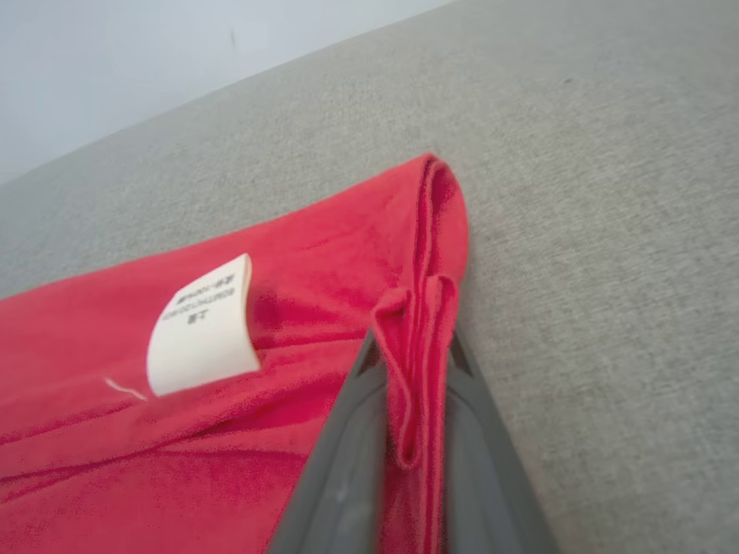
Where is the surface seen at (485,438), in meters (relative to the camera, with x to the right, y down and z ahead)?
(0.018, 0.025, 0.062)

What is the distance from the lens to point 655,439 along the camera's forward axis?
3.02 inches

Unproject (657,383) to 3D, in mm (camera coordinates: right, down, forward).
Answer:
(62, 23, 82)

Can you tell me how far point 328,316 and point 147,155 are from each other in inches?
7.48

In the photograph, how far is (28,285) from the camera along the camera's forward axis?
0.191 m

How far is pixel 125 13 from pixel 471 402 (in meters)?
0.537

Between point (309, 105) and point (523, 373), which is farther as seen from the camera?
point (309, 105)

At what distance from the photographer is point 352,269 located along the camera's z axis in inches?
4.59

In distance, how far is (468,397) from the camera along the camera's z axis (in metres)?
0.069

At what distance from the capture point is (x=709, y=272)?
9.1 cm

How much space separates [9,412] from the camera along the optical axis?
12.7 centimetres

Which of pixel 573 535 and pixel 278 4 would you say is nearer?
pixel 573 535

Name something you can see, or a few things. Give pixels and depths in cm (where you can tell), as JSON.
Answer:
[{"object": "garment", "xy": [59, 364], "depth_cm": 13.6}, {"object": "label", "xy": [204, 338]}]

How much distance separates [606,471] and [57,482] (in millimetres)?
133

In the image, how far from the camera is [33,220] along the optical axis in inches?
9.37

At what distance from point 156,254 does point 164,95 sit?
0.426m

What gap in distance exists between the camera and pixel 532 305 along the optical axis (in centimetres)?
10.4
